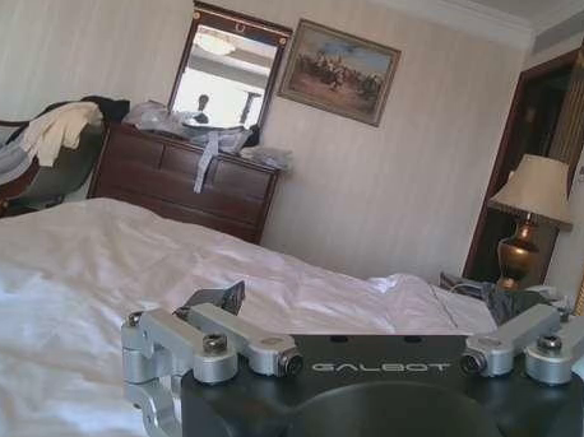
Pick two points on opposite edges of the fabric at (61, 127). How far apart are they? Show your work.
Physical span ≈ 47.6 cm
Edge pixels: (28, 154), (93, 103)
Span in the image = √((93 - 28)² + (154 - 103)²) = 83 px
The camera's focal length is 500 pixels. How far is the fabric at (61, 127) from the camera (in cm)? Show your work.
Depth = focal length · physical span / span in the image = 500 · 47.6 / 83 = 286.7 cm
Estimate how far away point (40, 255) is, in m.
1.034
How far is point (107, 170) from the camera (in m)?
3.253
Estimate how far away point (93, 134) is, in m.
3.150
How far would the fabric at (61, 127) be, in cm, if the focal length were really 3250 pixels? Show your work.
Depth = focal length · physical span / span in the image = 3250 · 47.6 / 83 = 1863.9 cm
